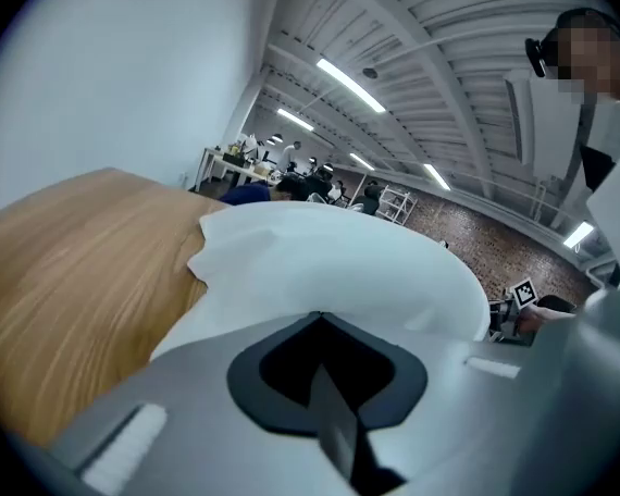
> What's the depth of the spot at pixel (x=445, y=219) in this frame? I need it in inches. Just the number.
151.9
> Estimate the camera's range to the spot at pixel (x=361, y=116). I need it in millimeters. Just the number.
3354
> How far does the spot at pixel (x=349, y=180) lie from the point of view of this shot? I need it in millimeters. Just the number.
5455
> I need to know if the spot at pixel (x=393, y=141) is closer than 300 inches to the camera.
yes
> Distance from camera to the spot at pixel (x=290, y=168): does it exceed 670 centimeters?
no
